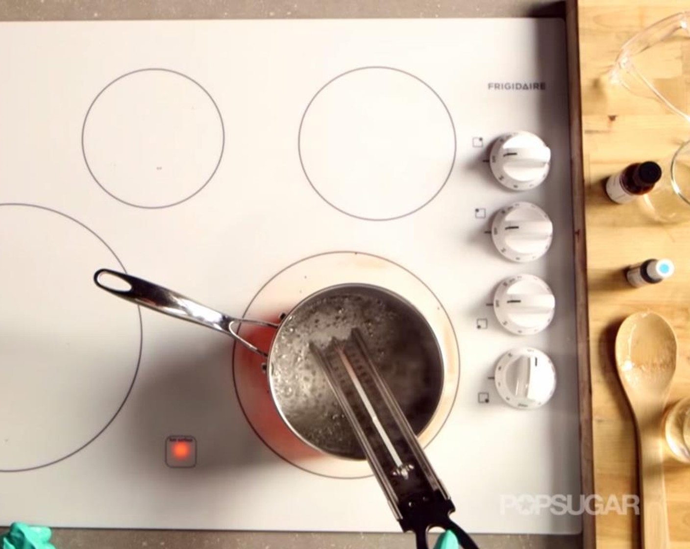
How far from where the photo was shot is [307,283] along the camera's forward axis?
22.0 inches

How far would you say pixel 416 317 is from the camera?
505 millimetres

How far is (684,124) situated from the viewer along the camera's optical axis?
1.83 feet

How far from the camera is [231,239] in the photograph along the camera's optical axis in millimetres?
566

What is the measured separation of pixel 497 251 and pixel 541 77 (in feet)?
0.57

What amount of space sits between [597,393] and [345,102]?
35 centimetres

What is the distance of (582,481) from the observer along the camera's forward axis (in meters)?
0.54

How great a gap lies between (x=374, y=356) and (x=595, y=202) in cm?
24

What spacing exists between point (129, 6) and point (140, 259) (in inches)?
9.8

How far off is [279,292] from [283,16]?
269mm

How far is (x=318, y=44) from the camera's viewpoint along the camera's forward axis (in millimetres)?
587

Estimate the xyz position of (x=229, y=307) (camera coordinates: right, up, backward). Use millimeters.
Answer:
(-105, -30, -557)

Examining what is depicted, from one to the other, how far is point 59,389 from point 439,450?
0.34 metres

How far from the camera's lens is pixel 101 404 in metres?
0.55

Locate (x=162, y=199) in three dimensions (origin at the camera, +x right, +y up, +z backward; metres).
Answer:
(-0.17, 0.07, -0.57)

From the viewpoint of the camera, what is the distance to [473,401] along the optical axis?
1.79ft

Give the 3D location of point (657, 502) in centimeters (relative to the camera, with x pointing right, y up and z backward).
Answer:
(26, -19, -51)

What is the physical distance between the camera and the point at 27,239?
567mm
